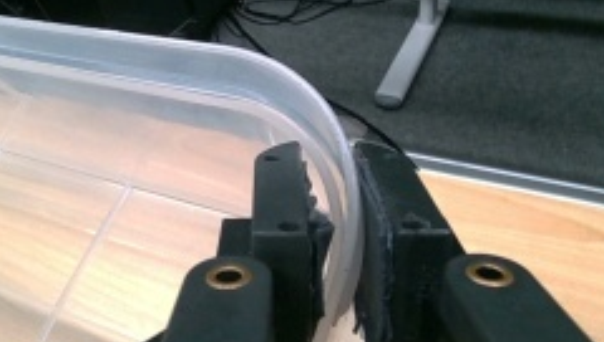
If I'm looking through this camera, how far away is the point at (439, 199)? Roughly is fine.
Approx. 27 cm
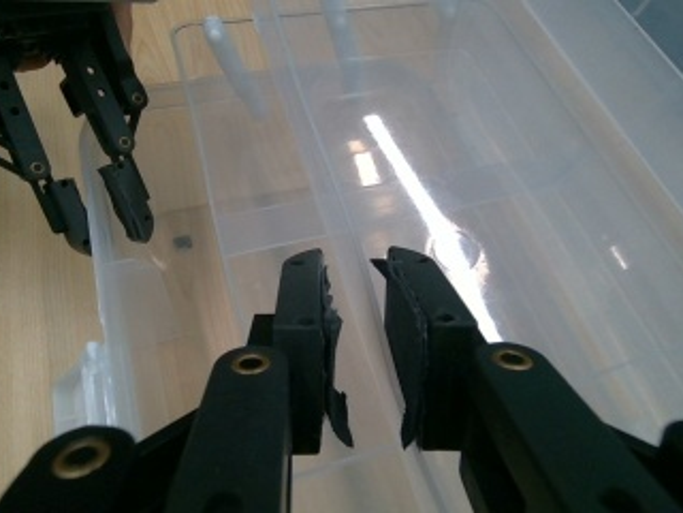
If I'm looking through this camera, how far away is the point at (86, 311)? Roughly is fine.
Approx. 27 cm
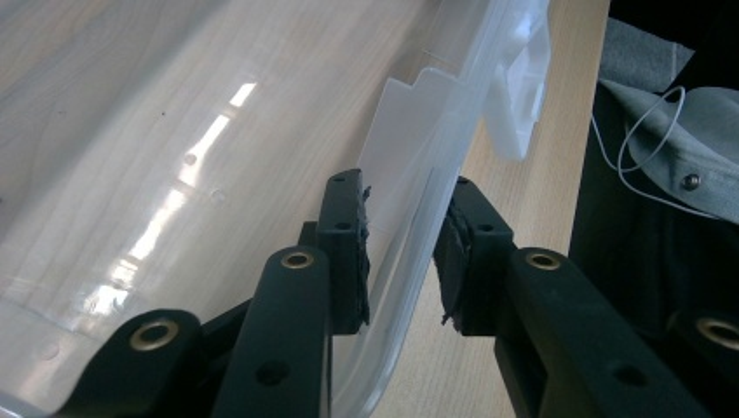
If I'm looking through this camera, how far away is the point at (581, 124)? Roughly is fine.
Approx. 24 cm
